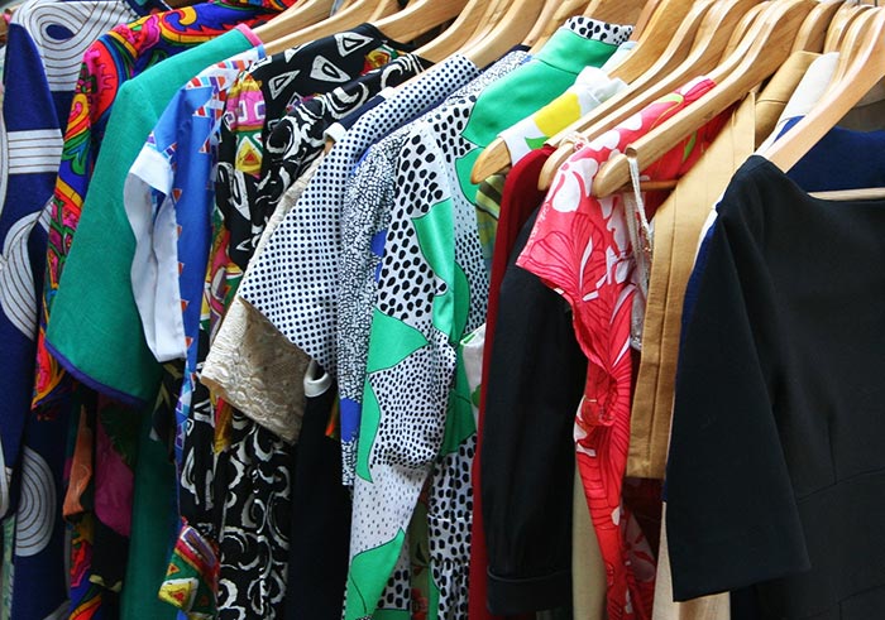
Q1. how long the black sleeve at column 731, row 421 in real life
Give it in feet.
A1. 1.0 ft

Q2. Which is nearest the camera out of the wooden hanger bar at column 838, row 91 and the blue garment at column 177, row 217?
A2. the wooden hanger bar

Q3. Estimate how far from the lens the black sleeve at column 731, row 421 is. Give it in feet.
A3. 3.8 ft

